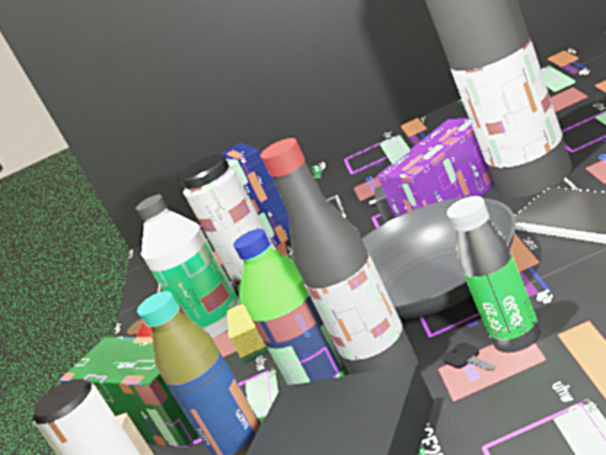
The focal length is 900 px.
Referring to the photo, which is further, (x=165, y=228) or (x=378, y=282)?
(x=165, y=228)

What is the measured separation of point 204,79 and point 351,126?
232 millimetres

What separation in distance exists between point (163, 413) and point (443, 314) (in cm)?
27.4

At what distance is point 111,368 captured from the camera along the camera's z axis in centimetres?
86.8

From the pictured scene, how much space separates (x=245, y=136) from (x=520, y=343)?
0.730 metres

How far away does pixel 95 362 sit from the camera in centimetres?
89.5

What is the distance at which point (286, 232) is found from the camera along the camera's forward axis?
1.159 metres

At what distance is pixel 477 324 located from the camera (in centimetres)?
80.9

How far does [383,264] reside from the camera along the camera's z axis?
3.127 ft

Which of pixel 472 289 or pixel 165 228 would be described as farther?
pixel 165 228

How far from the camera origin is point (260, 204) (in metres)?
1.137

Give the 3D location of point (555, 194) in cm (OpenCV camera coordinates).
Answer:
(26.6, -3.5, 94.1)

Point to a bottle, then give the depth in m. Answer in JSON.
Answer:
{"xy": [284, 312], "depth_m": 0.773}

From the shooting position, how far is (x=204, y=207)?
1.042 m

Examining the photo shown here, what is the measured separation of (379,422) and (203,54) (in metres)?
0.791

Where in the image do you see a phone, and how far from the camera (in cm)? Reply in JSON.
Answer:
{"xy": [590, 215], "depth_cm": 87.3}

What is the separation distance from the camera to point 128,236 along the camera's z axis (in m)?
1.421

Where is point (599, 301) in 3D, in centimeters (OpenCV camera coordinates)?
(25.4, 6.3, 76.0)
